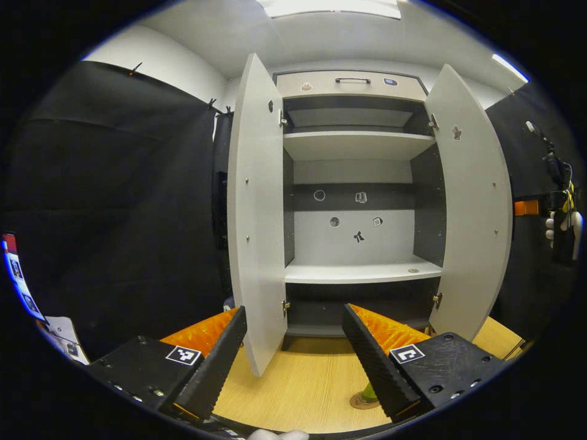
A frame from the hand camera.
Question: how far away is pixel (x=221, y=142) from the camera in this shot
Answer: Somewhere near 101.8 cm.

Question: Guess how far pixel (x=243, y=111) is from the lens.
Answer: Pixel (x=243, y=111) sits about 24.6 cm away.

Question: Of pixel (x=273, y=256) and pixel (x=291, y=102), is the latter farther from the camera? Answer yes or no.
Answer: yes

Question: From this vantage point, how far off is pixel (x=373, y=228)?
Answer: Pixel (x=373, y=228) sits about 67.6 cm away.

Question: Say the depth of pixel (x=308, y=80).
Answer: Roughly 45.5 cm from the viewpoint.

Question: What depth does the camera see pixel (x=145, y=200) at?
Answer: It's about 64.6 cm away.

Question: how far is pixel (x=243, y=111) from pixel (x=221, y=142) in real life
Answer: About 91.2 cm apart.

